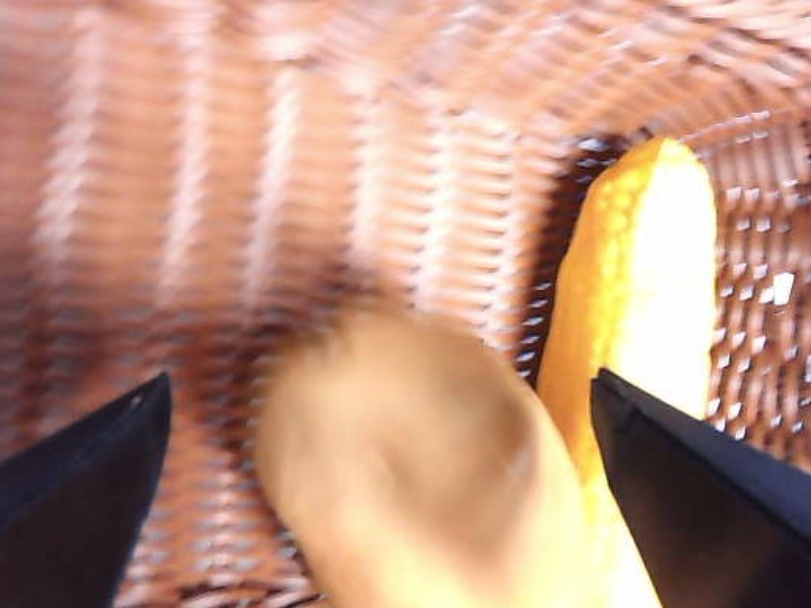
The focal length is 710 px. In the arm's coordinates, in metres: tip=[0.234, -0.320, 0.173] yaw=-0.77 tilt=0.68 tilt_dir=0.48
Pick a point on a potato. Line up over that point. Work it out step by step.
Potato: at (419, 486)
Where the gripper would land: (361, 403)
Gap right in the image: about 0.010 m
Gap up in the image: about -0.016 m
Image right, in the arm's axes = (cos(yaw), sin(yaw)) = (cos(-0.77), sin(-0.77)) = (0.718, -0.696)
Image up, in the arm's axes = (-sin(yaw), cos(yaw)) = (0.696, 0.718)
Move = gap right * image right + gap up * image up = 0.010 * (0.718, -0.696) + (-0.016) * (0.696, 0.718) = (-0.004, -0.018) m
Goal = tip + move = (0.234, -0.320) + (-0.004, -0.018) = (0.230, -0.338) m
Distance to move = sqrt((-0.004)^2 + (-0.018)^2) = 0.018 m
Lined up already (within 0.02 m)? 0.018 < 0.02, so yes
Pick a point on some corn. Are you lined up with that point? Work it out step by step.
Corn: at (639, 329)
Where the gripper would land: (361, 403)
Gap right in the image: about 0.080 m
Gap up in the image: about 0.021 m
Image right, in the arm's axes = (cos(yaw), sin(yaw)) = (cos(-0.77), sin(-0.77)) = (0.718, -0.696)
Image up, in the arm's axes = (-sin(yaw), cos(yaw)) = (0.696, 0.718)
Move = gap right * image right + gap up * image up = 0.080 * (0.718, -0.696) + 0.021 * (0.696, 0.718) = (0.072, -0.041) m
Goal = tip + move = (0.234, -0.320) + (0.072, -0.041) = (0.306, -0.361) m
Distance to move = sqrt(0.072^2 + (-0.041)^2) = 0.083 m
Lined up (within 0.02 m)? 0.083 >= 0.02, so no
